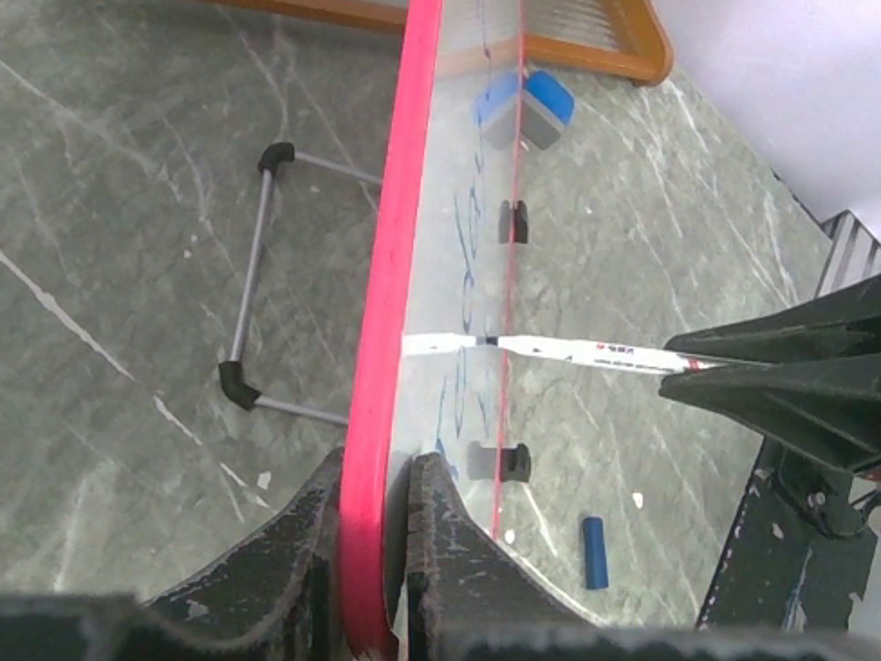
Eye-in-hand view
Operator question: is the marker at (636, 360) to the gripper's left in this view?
No.

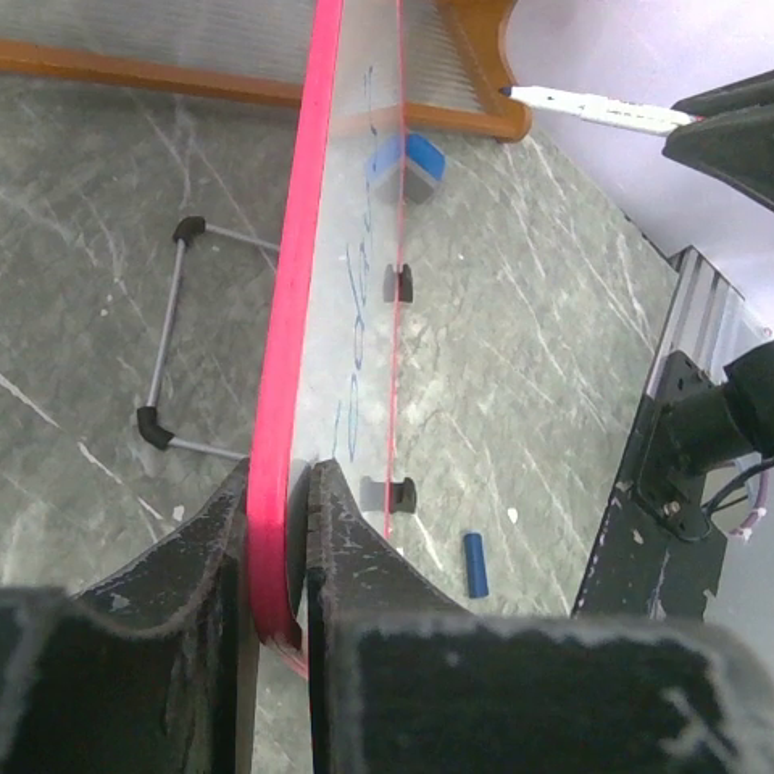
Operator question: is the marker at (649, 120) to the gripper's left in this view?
No.

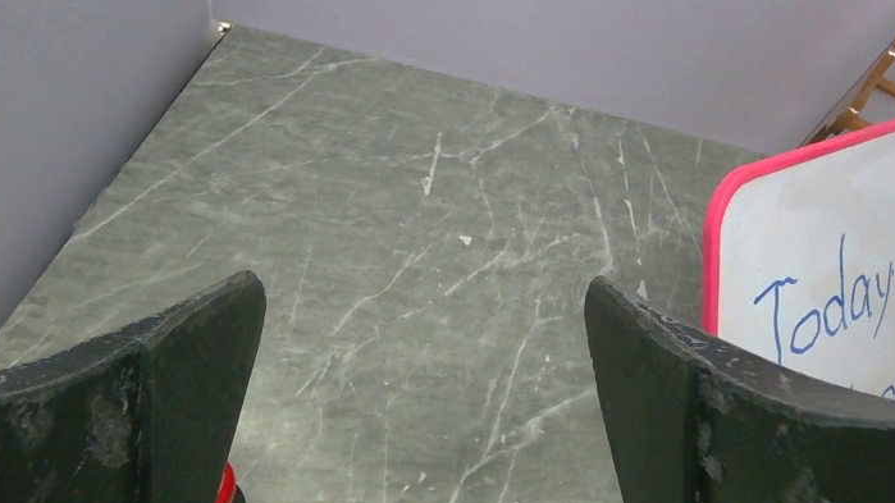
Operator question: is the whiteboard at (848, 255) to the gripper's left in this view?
No.

